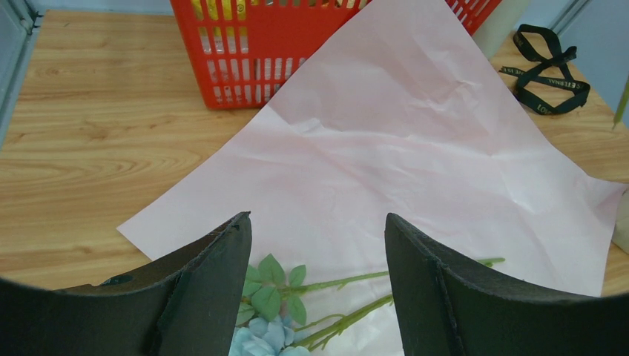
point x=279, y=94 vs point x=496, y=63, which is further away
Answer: point x=496, y=63
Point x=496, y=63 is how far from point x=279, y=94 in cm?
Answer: 52.7
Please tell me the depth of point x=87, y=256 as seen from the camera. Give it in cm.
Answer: 36.0
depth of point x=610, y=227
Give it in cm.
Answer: 50.4
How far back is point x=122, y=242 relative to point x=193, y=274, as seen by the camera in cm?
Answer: 29.6
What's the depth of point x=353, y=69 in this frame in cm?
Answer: 44.8
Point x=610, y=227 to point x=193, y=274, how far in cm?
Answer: 65.3
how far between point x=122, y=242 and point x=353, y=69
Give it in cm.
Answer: 36.9
